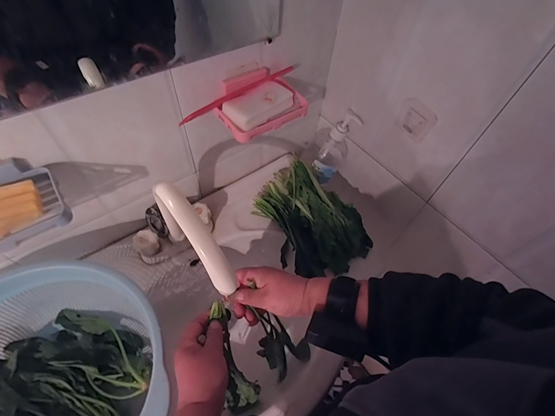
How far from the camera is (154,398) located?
351 millimetres

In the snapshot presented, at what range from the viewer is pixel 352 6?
465 millimetres

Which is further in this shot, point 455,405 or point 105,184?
point 105,184

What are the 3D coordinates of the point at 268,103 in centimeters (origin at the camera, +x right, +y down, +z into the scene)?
(-1.3, -15.4, 44.0)

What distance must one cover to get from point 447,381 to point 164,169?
46.3cm

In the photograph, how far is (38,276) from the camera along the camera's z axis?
410 mm

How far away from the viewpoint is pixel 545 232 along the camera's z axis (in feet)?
1.34

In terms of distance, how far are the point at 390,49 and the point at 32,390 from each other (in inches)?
27.56

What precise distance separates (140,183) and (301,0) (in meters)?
0.37

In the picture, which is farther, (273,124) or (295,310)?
(273,124)

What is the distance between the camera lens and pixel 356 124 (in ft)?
1.90

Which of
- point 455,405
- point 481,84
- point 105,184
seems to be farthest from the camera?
point 105,184

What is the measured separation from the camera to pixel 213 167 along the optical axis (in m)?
0.57

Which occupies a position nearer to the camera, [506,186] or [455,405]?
[455,405]

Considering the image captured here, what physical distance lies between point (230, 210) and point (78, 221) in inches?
10.24

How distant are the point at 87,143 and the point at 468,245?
0.60m

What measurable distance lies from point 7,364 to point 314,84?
656mm

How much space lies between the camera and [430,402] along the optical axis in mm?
196

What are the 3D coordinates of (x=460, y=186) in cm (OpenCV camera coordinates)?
(28.5, -3.4, 46.6)

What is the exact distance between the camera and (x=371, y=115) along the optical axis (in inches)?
21.39

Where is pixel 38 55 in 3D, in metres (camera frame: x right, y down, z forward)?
(-0.476, -0.304, 0.597)

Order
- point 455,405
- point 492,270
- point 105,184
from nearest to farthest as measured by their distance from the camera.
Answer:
point 455,405
point 105,184
point 492,270

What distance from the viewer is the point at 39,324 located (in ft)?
1.53
